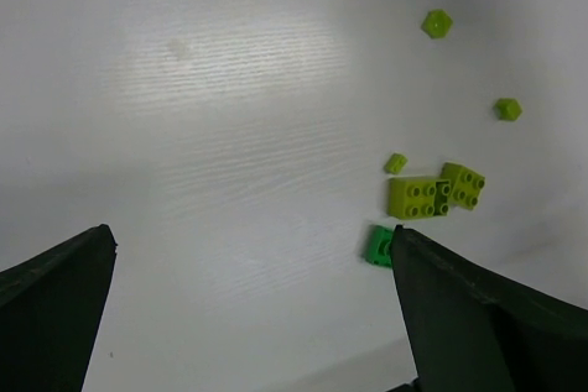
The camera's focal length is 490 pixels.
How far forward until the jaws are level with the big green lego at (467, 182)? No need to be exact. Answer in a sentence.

The fingertips would draw even with the big green lego at (467, 182) after a forward move of 174 mm.

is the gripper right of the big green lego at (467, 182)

No.

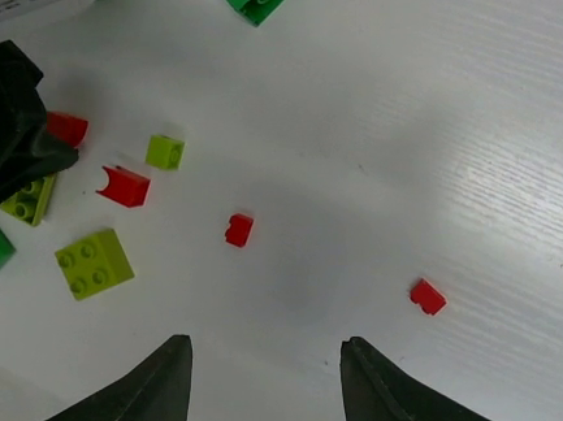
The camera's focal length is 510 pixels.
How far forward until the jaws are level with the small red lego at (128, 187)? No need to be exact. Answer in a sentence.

The fingertips would draw even with the small red lego at (128, 187) after a forward move of 137 mm.

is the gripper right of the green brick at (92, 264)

Yes.

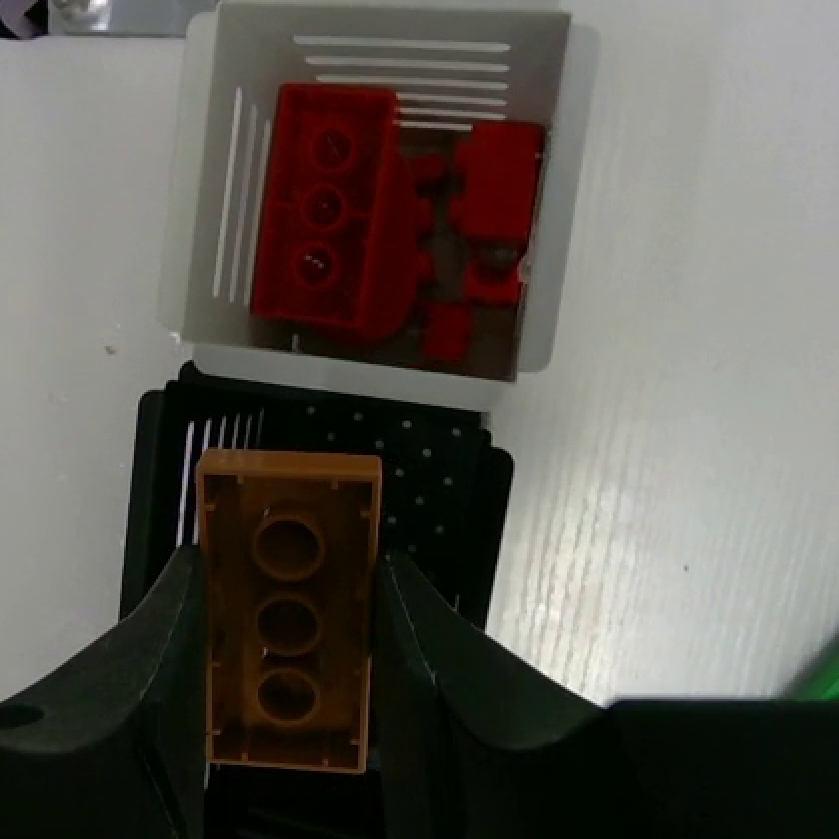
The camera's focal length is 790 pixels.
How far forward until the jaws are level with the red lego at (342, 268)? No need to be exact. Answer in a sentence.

The fingertips would draw even with the red lego at (342, 268) after a forward move of 102 mm.

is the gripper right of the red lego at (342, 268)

No.

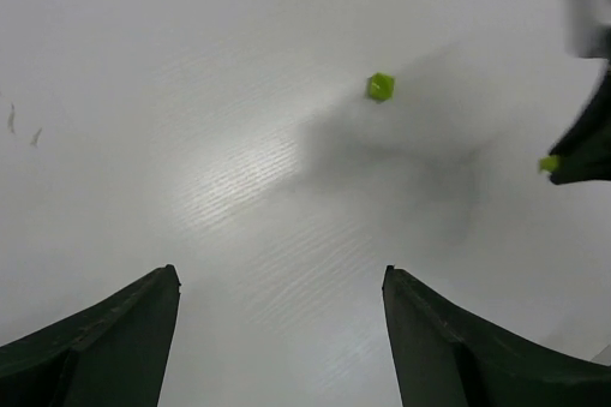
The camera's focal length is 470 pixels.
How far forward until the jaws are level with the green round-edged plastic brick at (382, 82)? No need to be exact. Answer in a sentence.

The fingertips would draw even with the green round-edged plastic brick at (382, 82) after a forward move of 234 mm.

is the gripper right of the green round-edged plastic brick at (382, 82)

No.

